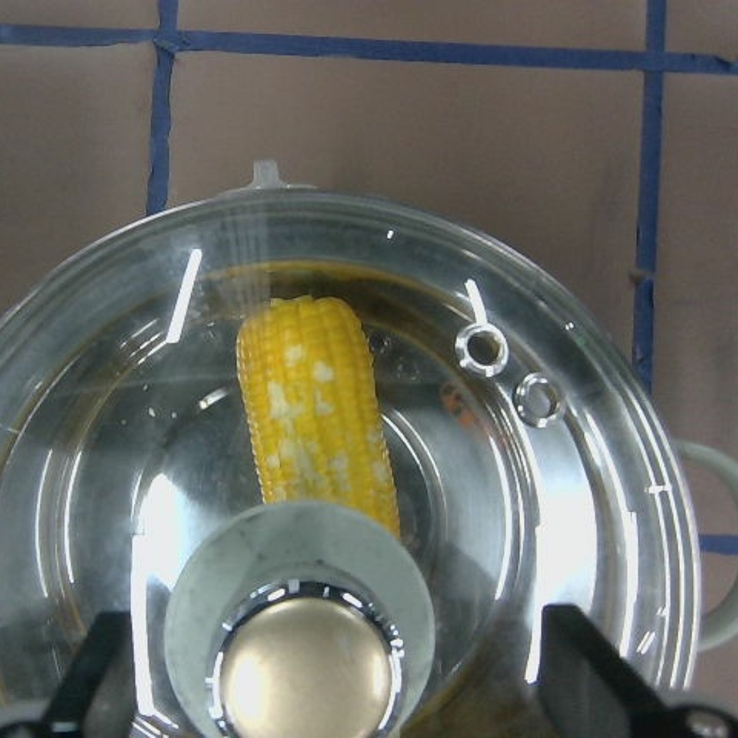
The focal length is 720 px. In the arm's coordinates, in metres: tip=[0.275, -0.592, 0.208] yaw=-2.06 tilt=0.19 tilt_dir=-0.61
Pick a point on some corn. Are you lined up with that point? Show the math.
Corn: at (302, 349)
Going straight down, the gripper lands at: (330, 619)
Error right in the picture ≈ -0.001 m
Error up in the picture ≈ 0.073 m
Picture right, in the arm's axes = (cos(yaw), sin(yaw)) = (cos(-2.06), sin(-2.06)) = (-0.470, -0.883)
Picture up, in the arm's axes = (-sin(yaw), cos(yaw)) = (0.883, -0.470)
Move = error right × picture right + error up × picture up = -0.001 × (-0.470, -0.883) + 0.073 × (0.883, -0.470) = (0.065, -0.033) m
Target = tip + move = (0.275, -0.592) + (0.065, -0.033) = (0.340, -0.625) m
Distance to move = √(0.065² + (-0.033)²) = 0.073 m
Lined up (within 0.02 m)? 0.073 ≥ 0.02, so no
